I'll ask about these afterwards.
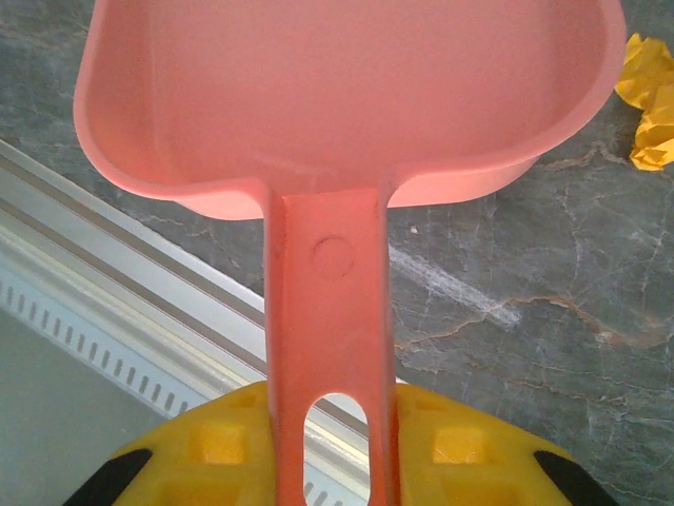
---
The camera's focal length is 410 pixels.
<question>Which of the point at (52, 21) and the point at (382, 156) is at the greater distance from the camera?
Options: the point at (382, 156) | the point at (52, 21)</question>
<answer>the point at (52, 21)</answer>
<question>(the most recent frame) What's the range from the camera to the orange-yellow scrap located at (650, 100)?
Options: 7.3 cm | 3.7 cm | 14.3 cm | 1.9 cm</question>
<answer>14.3 cm</answer>
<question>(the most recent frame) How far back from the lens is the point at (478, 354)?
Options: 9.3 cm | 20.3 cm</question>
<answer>20.3 cm</answer>
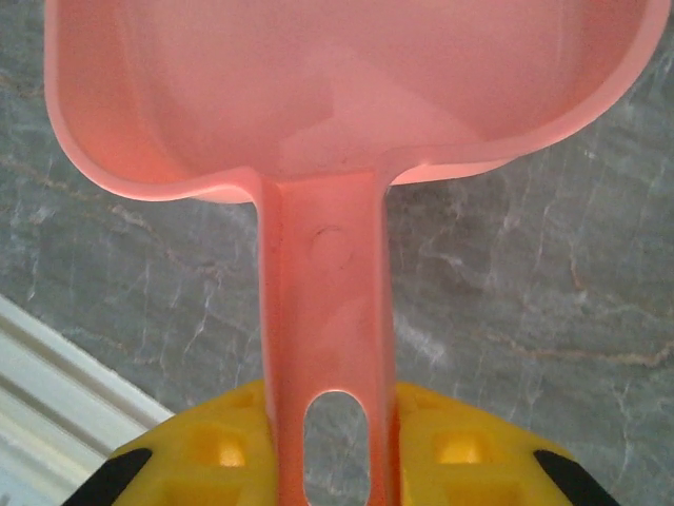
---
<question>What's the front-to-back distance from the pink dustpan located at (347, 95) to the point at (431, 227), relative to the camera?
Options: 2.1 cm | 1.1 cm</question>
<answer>2.1 cm</answer>
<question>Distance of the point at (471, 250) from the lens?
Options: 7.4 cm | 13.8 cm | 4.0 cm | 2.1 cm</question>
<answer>13.8 cm</answer>
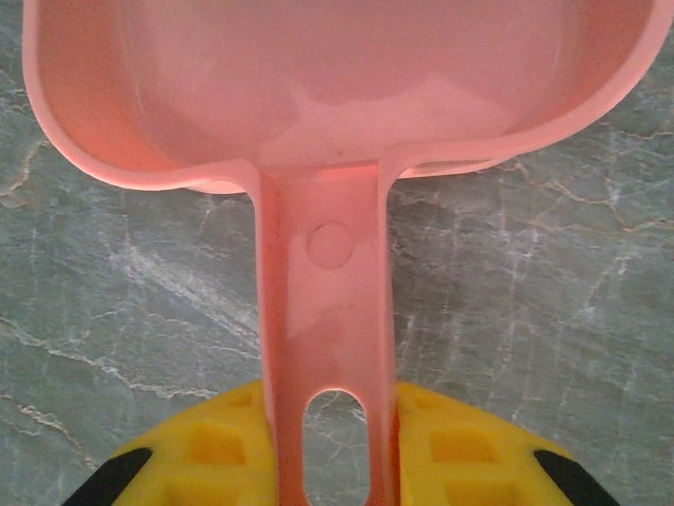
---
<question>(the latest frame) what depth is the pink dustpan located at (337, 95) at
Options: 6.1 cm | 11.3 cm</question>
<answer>11.3 cm</answer>
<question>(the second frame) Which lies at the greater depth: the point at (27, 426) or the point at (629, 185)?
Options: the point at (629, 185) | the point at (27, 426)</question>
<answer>the point at (27, 426)</answer>
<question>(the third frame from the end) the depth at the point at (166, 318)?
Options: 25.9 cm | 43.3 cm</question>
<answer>25.9 cm</answer>
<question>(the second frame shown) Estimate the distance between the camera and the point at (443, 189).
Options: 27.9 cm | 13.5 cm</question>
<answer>13.5 cm</answer>
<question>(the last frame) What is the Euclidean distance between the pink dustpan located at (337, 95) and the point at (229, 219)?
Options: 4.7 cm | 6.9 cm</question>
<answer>4.7 cm</answer>
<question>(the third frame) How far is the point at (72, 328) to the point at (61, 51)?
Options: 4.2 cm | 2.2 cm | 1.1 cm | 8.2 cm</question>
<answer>8.2 cm</answer>
